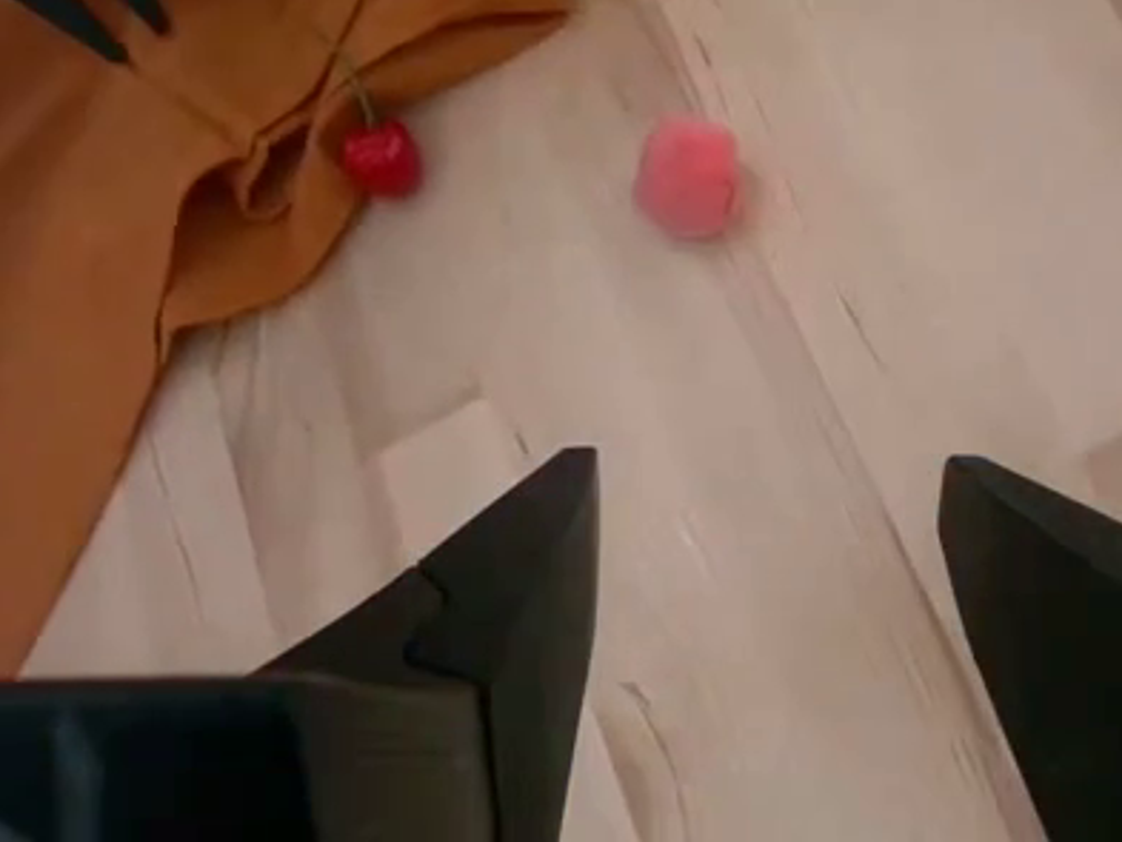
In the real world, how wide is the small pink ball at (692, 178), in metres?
It measures about 0.030 metres.
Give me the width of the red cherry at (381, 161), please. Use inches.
That'd be about 1.0 inches.
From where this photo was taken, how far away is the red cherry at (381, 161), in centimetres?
I'd say 28.4 centimetres.
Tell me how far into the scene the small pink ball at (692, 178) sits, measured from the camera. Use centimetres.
The small pink ball at (692, 178) sits about 24.6 centimetres away.
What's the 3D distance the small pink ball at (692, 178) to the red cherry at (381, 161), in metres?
About 0.102 metres apart.
